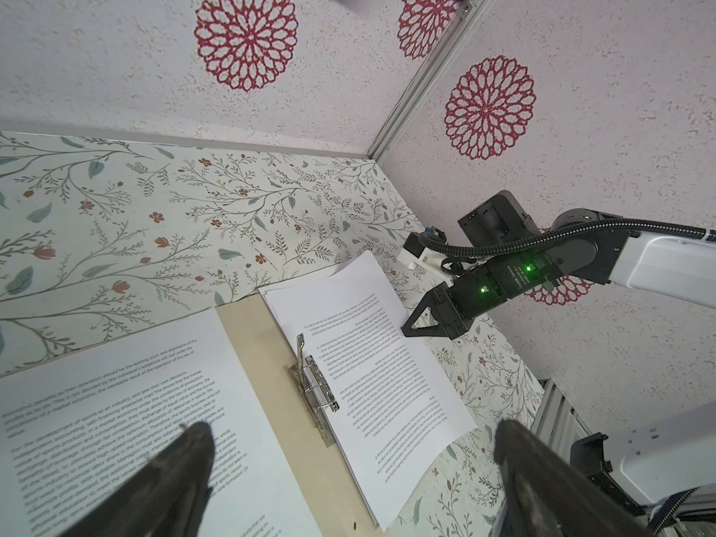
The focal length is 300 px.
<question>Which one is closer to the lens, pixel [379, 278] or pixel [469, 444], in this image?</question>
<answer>pixel [469, 444]</answer>
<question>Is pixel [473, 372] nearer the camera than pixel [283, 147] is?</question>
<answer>Yes.</answer>
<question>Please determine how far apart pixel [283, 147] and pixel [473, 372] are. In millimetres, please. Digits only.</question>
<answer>612</answer>
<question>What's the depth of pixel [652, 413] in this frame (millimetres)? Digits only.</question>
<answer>618</answer>
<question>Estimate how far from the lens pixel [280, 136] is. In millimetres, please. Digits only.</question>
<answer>683</answer>
